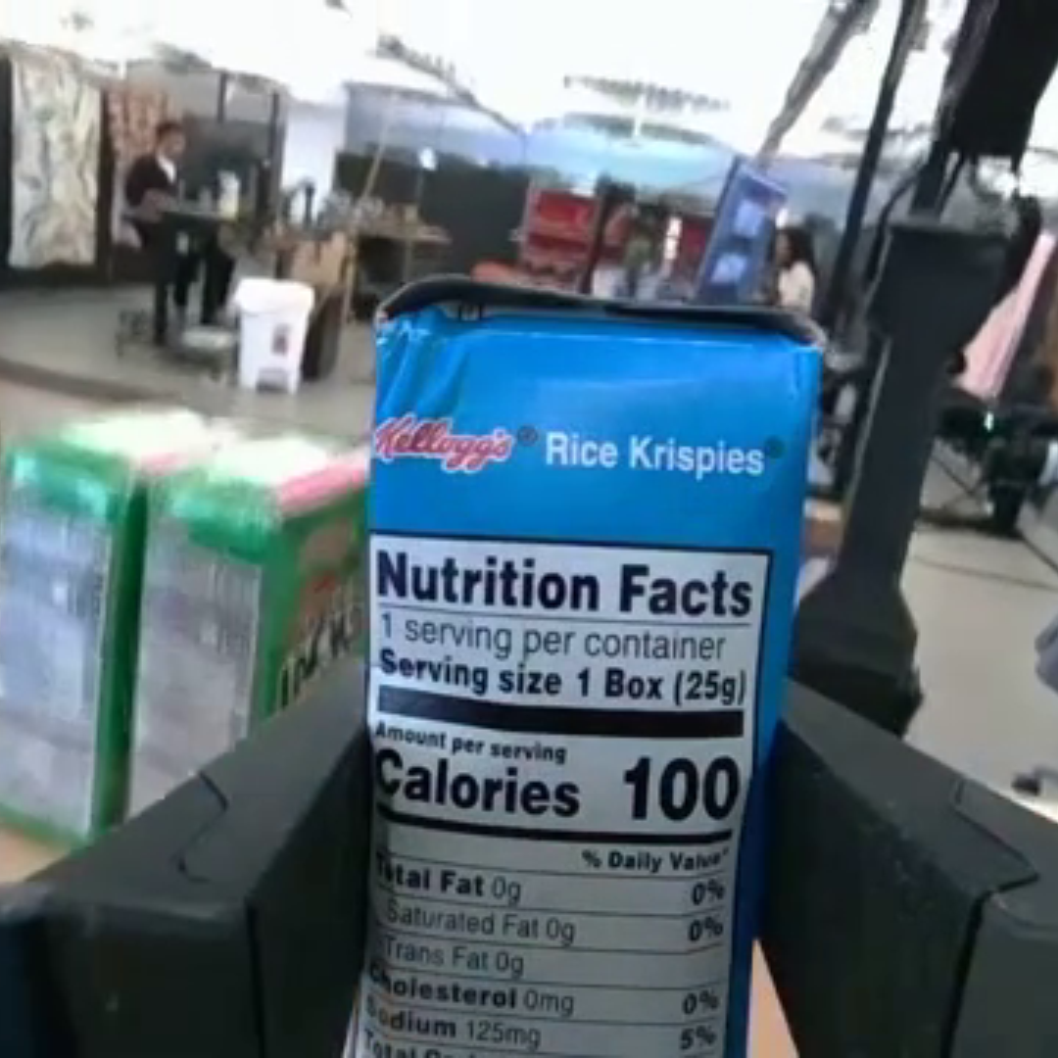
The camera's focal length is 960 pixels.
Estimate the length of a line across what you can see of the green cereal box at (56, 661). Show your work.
Physical size ≈ 12.9 cm
Endpoints: (10, 823), (127, 414)
Size in the image = sqrt((127 - 10)^2 + (823 - 414)^2) = 425 px
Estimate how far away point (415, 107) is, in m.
5.333
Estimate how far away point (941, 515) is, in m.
1.655
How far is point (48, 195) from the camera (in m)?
5.304
